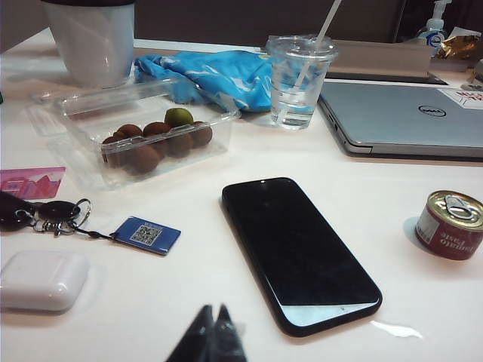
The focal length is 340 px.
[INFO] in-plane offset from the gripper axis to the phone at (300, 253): Right 5.1cm, down 10.8cm
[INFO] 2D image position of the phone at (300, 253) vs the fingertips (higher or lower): Higher
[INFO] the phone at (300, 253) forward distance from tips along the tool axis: 15.3cm
